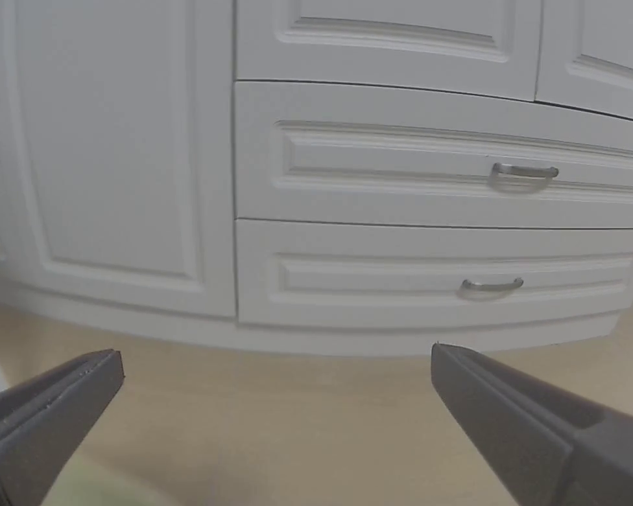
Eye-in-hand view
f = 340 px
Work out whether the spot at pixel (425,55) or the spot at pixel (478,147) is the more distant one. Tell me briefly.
That's the spot at pixel (478,147).

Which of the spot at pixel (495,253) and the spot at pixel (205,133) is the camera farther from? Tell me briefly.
My answer is the spot at pixel (495,253).

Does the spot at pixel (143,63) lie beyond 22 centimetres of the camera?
yes

